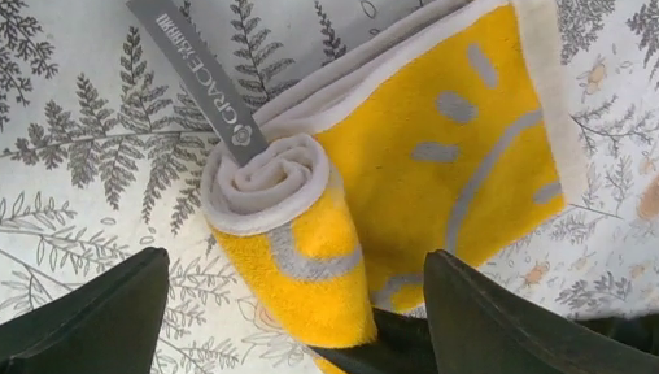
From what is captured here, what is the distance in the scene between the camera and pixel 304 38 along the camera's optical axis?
0.640 feet

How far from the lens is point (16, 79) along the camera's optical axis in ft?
0.503

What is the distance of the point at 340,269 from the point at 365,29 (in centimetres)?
8.8

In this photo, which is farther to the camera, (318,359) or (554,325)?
(318,359)

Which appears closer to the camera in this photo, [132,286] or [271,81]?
[132,286]

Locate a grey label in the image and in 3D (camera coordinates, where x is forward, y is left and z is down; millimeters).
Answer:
(193,73), at (174, 43, -36)

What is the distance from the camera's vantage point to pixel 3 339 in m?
0.084

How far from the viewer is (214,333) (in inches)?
9.46

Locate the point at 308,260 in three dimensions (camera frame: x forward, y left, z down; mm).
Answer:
(180, 7, 24)

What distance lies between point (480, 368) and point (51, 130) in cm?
13.7

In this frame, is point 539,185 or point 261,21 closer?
point 261,21

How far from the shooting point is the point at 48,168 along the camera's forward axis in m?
0.169

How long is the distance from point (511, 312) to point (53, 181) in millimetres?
142

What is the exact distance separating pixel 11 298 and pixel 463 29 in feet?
0.611

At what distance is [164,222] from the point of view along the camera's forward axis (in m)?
0.201

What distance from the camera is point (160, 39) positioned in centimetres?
16.7

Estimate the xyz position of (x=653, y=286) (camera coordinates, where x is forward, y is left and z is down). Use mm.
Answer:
(479, -272, 84)

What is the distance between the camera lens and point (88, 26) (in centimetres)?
15.7
